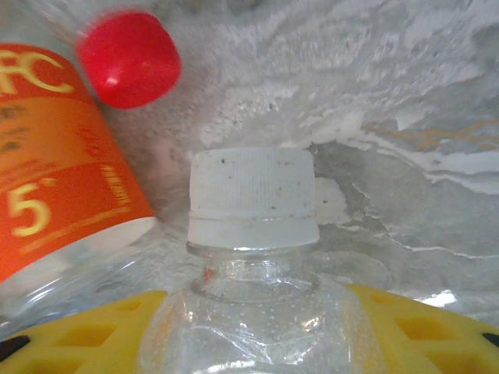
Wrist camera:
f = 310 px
To give the orange-labelled bottle near 54,155 more sideways clearance from the white cap near 253,195, which way should the orange-labelled bottle near 54,155 be slid in the image, left or right?
Answer:
Left.
Which direction of camera yaw, left or right, would bring the orange-labelled bottle near 54,155 closer to the middle of the image?
Answer:
Left.
